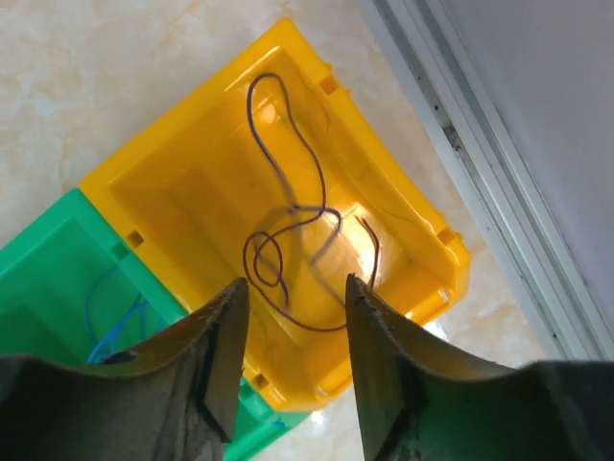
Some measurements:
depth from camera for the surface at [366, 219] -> ~25.1 centimeters.
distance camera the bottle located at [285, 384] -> I can't tell, because I don't see any bottle.
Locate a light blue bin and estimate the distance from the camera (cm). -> I can't tell, because I don't see any light blue bin.
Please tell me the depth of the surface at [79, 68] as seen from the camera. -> ~23.4 centimeters.
